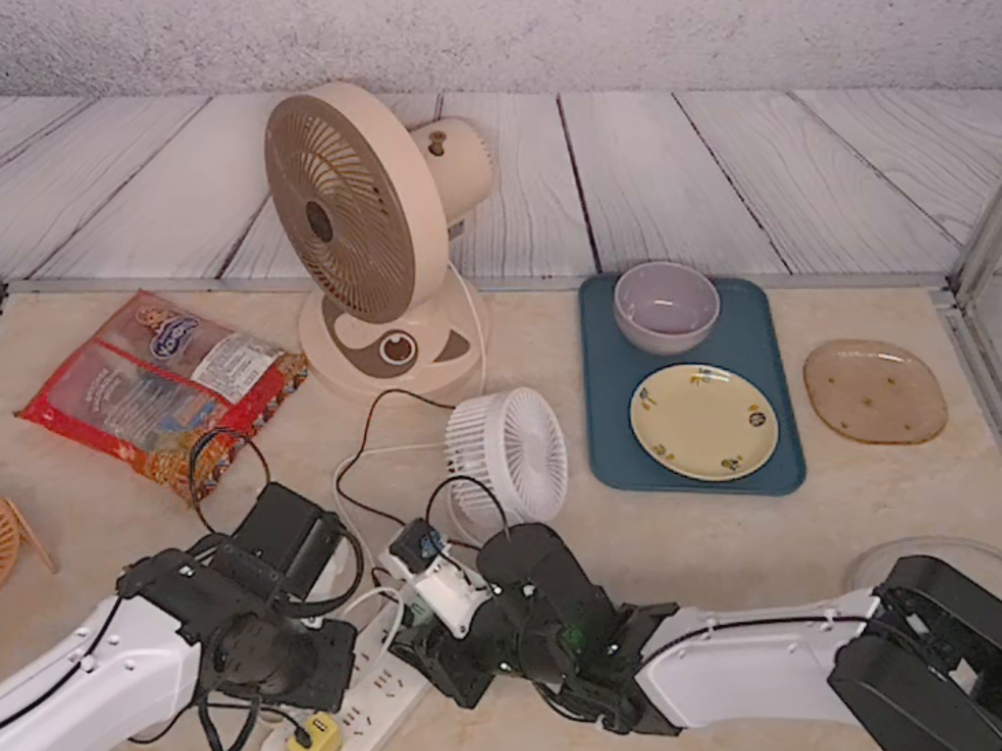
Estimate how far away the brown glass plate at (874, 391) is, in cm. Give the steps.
Opposite edges: (805, 391), (943, 391)
Physical size ~ 14.4 cm
Apparent size = 943 - 805 = 138 px
Focal length ~ 1030 px
Depth = focal length * physical size / apparent size = 1030 * 14.4 / 138 = 107.5 cm
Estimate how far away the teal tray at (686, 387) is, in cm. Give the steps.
Opposite edges: (584, 387), (788, 387)
Physical size ~ 21.9 cm
Apparent size = 788 - 584 = 204 px
Depth = focal length * physical size / apparent size = 1030 * 21.9 / 204 = 110.6 cm
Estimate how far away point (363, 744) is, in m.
0.854
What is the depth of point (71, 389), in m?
1.087
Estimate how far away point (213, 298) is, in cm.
123.8
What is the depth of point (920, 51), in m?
1.046
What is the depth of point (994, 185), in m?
1.163
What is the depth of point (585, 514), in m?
1.032
